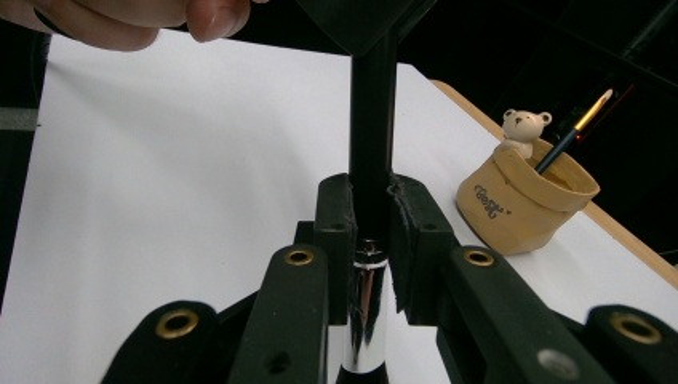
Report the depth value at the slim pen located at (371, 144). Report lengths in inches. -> 3.2 in.
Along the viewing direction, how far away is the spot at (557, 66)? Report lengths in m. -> 1.339 m.
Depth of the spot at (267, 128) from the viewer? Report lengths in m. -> 0.322 m.
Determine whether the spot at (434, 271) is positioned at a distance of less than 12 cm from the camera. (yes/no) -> Yes.
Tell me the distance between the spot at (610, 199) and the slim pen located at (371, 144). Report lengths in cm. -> 180.4 cm.
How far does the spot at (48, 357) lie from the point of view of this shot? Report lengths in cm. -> 14.6 cm.
